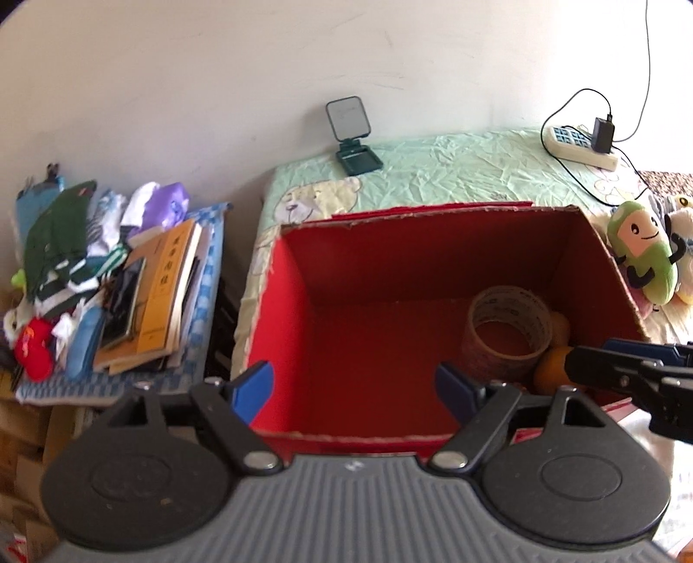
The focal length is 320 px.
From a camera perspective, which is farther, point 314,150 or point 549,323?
point 314,150

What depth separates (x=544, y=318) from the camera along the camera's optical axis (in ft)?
0.852

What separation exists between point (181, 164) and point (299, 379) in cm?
56.3

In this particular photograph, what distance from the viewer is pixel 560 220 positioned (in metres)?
0.253

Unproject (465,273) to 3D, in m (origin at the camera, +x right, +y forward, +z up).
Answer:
(0.115, 0.323, 0.014)

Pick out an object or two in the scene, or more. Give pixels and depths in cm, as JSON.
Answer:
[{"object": "red box", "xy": [390, 312], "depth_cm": 35.2}, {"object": "tape roll", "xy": [507, 334], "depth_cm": 31.0}]

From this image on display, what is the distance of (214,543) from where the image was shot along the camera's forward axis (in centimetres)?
3.5

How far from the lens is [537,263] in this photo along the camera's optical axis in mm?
300

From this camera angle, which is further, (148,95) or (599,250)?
(148,95)

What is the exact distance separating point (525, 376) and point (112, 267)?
68.1 cm

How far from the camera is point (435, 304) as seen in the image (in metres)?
0.349

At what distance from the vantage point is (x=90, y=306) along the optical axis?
17.58 inches

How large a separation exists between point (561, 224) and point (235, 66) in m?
0.575

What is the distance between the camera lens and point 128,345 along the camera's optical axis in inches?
14.14

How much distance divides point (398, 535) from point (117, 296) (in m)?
0.567

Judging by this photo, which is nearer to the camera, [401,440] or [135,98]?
[401,440]

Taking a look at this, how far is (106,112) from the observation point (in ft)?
1.454

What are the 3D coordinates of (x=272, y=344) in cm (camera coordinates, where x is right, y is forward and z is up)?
(-6.6, 24.7, -4.5)
